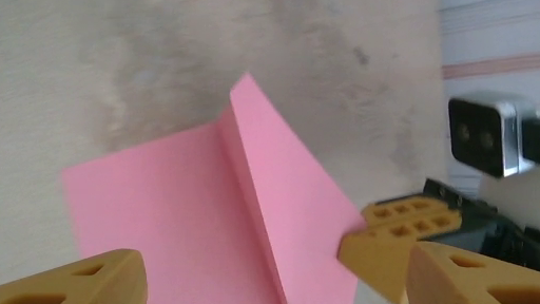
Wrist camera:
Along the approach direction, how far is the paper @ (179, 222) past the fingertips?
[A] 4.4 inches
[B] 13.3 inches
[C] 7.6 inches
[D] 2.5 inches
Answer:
A
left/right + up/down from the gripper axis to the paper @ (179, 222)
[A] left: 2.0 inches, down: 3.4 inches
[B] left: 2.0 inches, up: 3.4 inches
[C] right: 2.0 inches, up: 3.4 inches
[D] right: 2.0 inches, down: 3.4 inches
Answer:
A
